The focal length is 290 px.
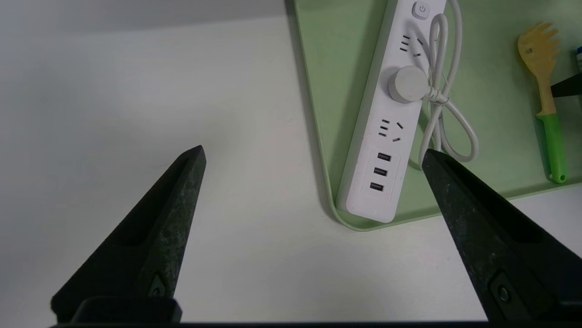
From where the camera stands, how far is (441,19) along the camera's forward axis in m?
0.26

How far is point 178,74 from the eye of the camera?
0.908ft

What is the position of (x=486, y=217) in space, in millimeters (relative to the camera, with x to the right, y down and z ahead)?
(56, 15, 83)

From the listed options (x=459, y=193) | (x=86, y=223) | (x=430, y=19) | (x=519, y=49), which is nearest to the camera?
(x=459, y=193)

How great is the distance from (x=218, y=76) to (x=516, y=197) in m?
0.34

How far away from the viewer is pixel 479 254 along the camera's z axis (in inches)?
3.43

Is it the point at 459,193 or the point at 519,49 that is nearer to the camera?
the point at 459,193

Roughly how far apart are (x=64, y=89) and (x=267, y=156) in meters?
0.19

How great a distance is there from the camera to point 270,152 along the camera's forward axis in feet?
0.93

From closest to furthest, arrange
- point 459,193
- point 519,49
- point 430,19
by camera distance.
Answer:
point 459,193 < point 430,19 < point 519,49

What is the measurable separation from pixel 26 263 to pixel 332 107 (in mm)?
308

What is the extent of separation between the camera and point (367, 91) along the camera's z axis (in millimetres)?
285

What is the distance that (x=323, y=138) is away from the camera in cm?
29.1

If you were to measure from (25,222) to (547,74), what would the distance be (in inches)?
21.11

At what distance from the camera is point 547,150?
0.32m

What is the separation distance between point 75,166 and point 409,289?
0.34 m

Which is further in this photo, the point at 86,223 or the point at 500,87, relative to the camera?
the point at 500,87

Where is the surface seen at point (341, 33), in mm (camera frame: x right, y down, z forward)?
(52, -136, 301)

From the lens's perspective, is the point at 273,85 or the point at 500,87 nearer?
the point at 273,85

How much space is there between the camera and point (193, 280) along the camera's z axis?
10.53 inches

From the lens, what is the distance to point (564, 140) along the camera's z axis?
0.33m

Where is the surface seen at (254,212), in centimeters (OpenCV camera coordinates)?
(-3.4, 4.5, 27.9)
